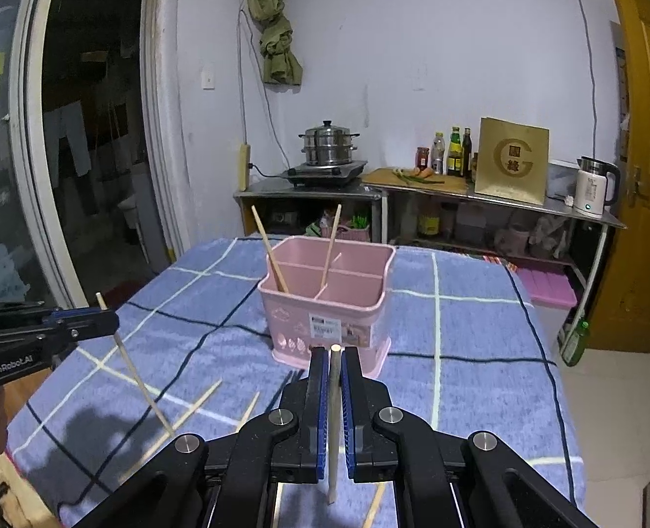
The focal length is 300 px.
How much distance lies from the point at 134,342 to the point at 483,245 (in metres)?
1.534

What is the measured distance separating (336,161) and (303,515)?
139.9 cm

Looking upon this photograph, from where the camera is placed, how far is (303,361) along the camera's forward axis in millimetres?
373

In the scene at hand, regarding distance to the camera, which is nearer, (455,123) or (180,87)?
(180,87)

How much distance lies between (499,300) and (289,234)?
1.245 metres

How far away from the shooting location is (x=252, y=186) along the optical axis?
5.011 feet

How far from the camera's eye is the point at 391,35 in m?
1.263

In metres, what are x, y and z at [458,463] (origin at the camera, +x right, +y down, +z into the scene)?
(0.033, 0.049, 0.057)

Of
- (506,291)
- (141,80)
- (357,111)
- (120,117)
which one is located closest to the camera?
(506,291)

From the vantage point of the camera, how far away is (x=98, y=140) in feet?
7.460

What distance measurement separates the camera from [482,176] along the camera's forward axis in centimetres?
105.0

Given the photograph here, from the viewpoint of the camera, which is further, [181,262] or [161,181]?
[161,181]

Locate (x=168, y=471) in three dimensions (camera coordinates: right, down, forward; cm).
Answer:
(-3.7, 4.7, 5.1)

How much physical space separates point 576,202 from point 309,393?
137.2cm

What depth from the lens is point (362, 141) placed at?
160.1cm

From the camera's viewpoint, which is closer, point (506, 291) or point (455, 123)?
point (506, 291)

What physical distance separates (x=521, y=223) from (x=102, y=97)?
362.3cm

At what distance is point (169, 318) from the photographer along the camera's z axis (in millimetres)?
484

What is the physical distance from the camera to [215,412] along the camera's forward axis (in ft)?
1.017

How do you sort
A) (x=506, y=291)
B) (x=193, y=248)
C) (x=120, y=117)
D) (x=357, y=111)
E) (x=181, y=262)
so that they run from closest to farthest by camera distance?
(x=506, y=291), (x=181, y=262), (x=193, y=248), (x=357, y=111), (x=120, y=117)

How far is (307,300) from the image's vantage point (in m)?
0.322

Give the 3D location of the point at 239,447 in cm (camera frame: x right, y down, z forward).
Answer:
(-2.1, 4.5, 6.2)

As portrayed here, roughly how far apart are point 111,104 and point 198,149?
216.1cm
